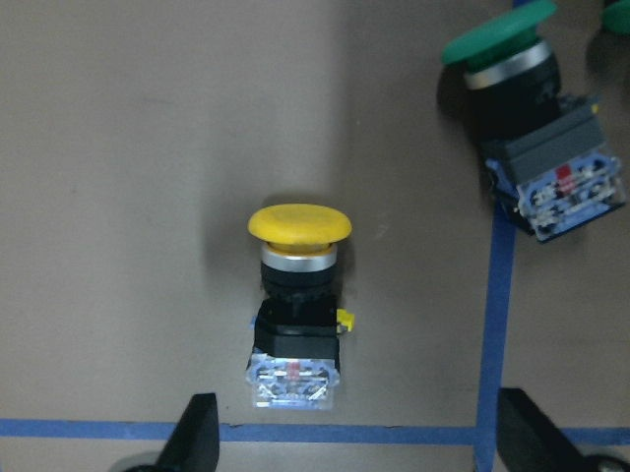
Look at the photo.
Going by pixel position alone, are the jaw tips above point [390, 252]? No.
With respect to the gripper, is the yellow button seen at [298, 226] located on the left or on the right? Left, as far as I can tell.
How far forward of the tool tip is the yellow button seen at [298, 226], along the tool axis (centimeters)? Approx. 1.0 centimeters.
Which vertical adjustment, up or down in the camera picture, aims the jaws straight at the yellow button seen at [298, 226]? It's up.
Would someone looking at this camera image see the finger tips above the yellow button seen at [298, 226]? No.
